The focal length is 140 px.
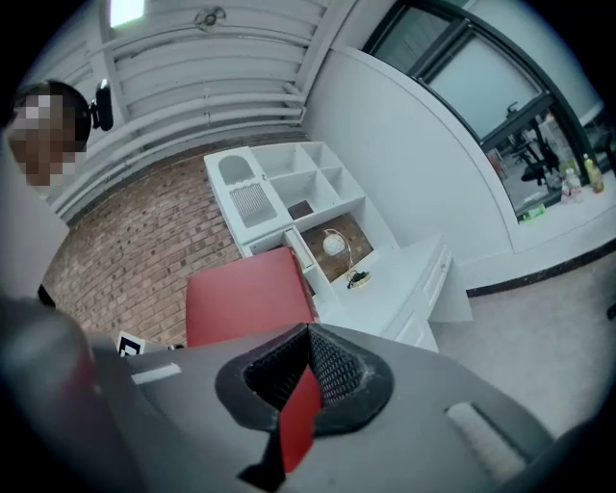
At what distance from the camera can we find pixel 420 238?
1.00 m

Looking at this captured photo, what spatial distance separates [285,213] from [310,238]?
414 millimetres

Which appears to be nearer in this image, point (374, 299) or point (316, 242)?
point (374, 299)

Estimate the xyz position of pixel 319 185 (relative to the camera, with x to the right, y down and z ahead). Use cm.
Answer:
(8.3, -48.2, 104.5)

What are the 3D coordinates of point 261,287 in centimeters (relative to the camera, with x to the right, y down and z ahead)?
(-5.8, 4.8, 17.4)

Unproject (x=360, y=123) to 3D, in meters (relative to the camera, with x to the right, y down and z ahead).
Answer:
(0.490, -1.175, 1.071)

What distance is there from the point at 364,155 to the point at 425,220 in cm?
79.6

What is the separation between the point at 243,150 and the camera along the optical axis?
0.81 metres

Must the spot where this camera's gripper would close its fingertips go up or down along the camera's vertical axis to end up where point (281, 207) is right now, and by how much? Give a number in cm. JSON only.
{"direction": "up", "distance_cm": 28.1}

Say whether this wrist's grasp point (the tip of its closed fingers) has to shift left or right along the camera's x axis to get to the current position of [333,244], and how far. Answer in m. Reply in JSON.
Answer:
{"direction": "right", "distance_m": 0.158}

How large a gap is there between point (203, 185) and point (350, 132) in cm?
143.2

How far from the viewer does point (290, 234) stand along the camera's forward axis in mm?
761

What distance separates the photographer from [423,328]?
42.3 cm

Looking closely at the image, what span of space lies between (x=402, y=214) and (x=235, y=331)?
1325mm

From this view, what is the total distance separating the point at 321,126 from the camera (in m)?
1.40

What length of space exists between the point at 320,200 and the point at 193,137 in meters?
1.33

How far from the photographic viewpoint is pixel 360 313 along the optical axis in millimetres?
534

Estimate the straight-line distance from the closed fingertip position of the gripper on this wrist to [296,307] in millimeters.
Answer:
57

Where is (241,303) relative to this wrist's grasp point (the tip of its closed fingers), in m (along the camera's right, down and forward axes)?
(-0.075, 0.014, 0.057)

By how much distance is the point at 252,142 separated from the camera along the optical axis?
4.201 ft

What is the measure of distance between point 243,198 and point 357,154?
116.9 centimetres

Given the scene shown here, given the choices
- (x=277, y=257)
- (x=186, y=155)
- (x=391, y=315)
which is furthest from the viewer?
(x=186, y=155)

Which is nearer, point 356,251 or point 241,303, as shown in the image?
point 241,303

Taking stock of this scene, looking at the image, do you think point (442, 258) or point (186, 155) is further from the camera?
point (186, 155)

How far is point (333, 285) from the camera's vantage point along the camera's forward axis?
3.278 feet

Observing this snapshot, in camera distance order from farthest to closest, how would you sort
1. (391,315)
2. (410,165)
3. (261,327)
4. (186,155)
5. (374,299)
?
1. (186,155)
2. (410,165)
3. (374,299)
4. (391,315)
5. (261,327)

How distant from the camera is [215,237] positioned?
35.35 inches
